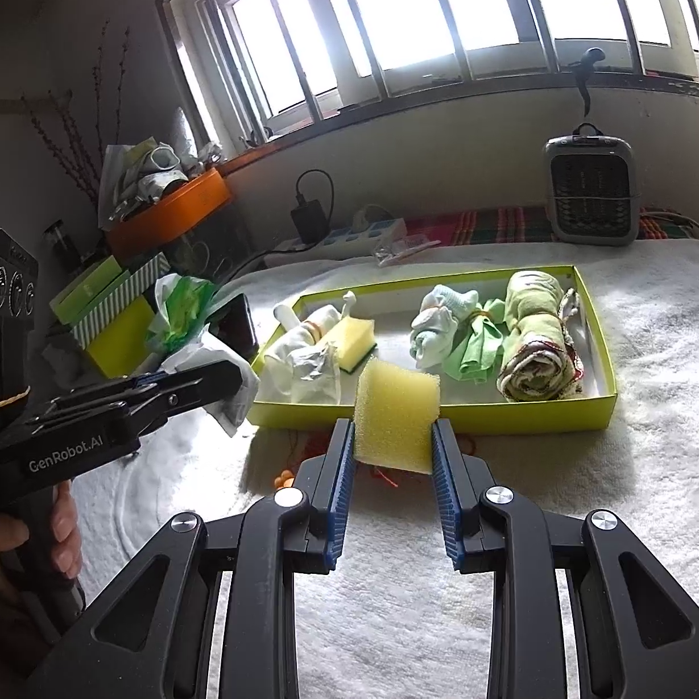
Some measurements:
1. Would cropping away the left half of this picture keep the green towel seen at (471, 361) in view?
yes
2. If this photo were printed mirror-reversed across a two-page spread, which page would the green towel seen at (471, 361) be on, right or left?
left
